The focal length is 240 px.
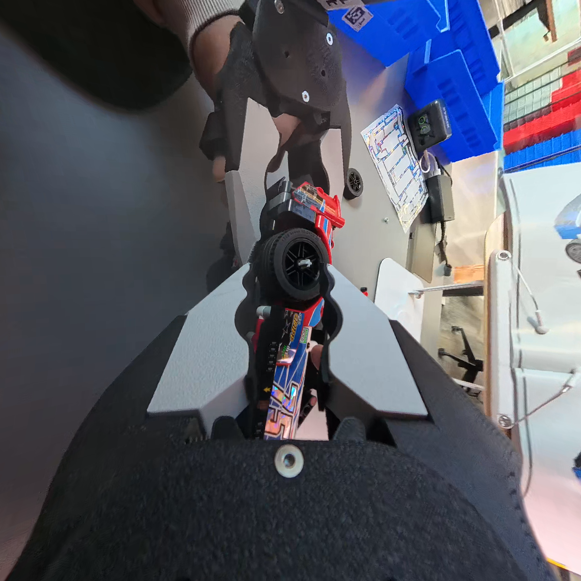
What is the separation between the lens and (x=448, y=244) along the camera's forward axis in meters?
2.432

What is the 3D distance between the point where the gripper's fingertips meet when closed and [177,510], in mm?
124

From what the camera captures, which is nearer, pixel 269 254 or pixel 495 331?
pixel 269 254

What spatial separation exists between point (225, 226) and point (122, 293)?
0.113 metres

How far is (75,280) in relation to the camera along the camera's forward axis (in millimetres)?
179

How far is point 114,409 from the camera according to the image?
62 mm

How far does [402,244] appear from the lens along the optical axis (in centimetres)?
47.8

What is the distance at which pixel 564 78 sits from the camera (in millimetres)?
3540

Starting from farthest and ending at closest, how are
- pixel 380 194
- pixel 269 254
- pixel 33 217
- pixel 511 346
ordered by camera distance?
pixel 380 194, pixel 511 346, pixel 33 217, pixel 269 254

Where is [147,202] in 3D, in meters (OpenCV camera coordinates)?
(-0.123, -0.076, 0.210)

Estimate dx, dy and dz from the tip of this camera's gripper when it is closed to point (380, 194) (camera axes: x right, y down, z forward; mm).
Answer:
(160, -157, 283)

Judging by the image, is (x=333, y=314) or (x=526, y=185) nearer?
(x=333, y=314)

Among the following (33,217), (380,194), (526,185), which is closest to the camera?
(33,217)

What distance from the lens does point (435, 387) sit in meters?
0.068

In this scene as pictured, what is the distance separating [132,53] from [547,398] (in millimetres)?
504

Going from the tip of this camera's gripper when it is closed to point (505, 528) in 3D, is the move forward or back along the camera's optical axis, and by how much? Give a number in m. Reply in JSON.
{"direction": "back", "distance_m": 0.109}

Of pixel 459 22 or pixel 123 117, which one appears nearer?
pixel 123 117

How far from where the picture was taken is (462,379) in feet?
7.388

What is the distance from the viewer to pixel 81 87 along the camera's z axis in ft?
0.612

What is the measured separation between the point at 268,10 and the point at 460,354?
2.974 meters

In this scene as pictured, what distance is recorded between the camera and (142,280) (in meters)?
0.205

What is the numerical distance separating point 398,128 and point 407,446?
1.912ft

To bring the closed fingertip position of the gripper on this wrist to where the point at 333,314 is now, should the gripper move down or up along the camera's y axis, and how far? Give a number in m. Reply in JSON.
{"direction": "down", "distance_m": 0.024}

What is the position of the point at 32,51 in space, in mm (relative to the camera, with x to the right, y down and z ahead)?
(-181, -167, 171)

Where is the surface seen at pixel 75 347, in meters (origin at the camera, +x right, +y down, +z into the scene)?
(-0.157, 0.041, 0.178)

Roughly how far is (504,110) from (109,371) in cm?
611.4

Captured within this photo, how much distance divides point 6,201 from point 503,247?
19.08 inches
